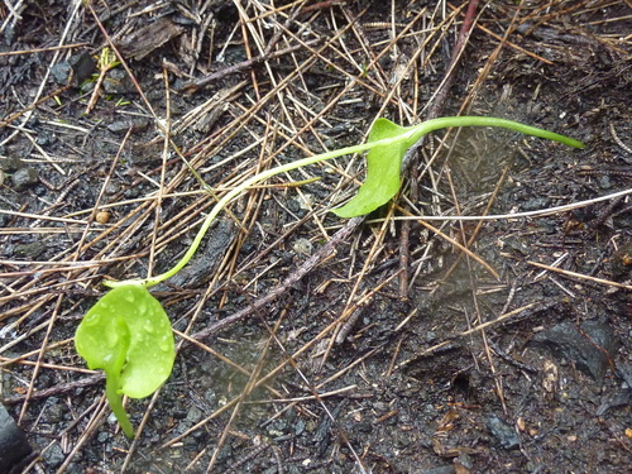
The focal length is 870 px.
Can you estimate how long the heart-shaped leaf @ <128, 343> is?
That's around 33 mm.
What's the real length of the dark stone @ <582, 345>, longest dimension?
Looks like 19 mm.
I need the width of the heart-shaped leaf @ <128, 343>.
About 21 mm, judging by the image.
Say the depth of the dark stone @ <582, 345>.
211 mm or so.
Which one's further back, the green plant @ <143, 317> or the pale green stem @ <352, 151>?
My answer is the pale green stem.
